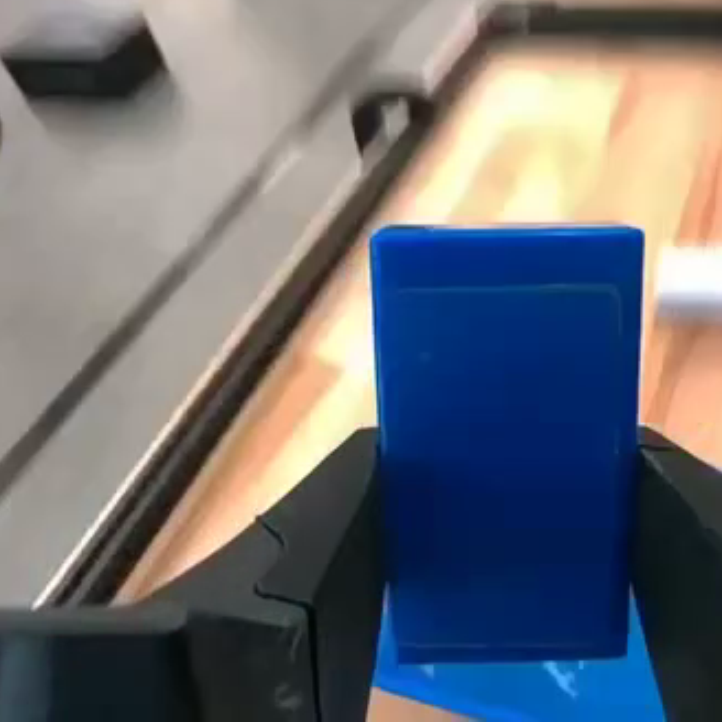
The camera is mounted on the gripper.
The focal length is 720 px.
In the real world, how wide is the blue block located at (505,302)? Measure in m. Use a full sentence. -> The blue block located at (505,302) is approximately 0.033 m in width.
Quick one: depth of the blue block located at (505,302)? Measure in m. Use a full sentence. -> By my estimate, the blue block located at (505,302) is 0.089 m from the camera.
